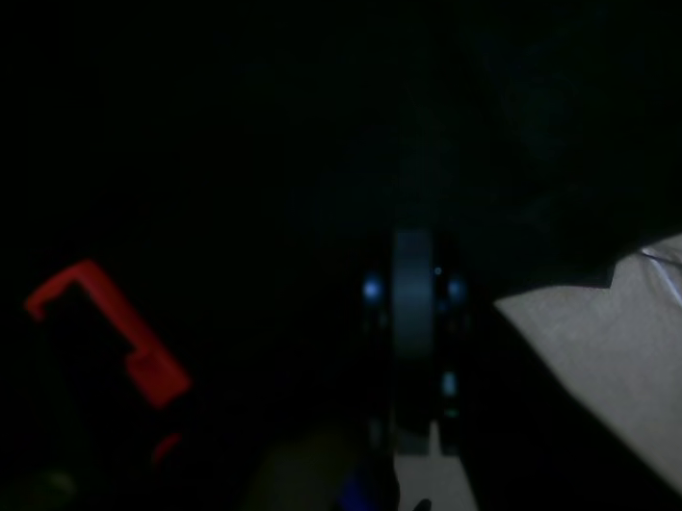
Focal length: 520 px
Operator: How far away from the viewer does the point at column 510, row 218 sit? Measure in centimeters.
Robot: Maybe 14cm.
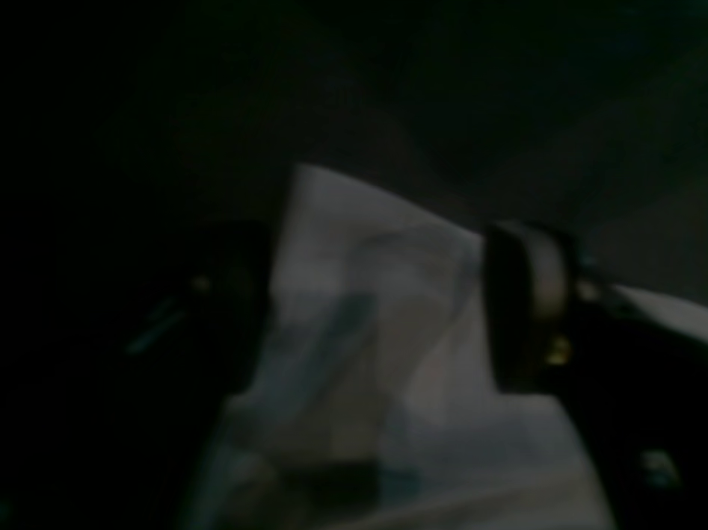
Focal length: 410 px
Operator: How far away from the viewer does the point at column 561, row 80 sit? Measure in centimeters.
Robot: Maybe 14cm.
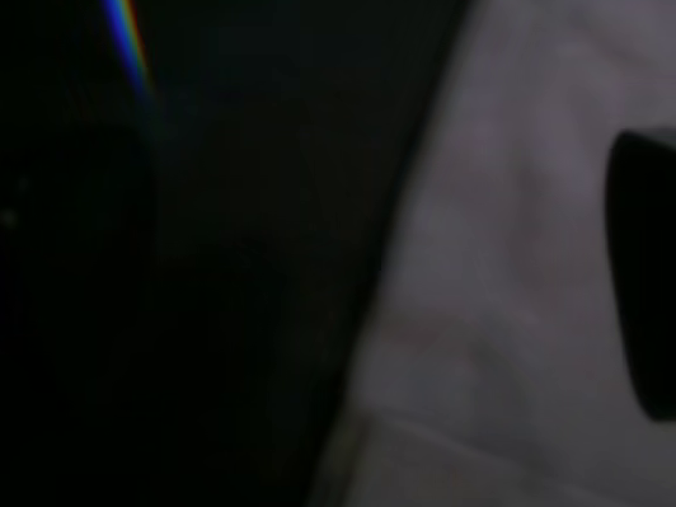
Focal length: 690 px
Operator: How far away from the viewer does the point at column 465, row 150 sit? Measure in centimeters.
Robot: Maybe 22cm.
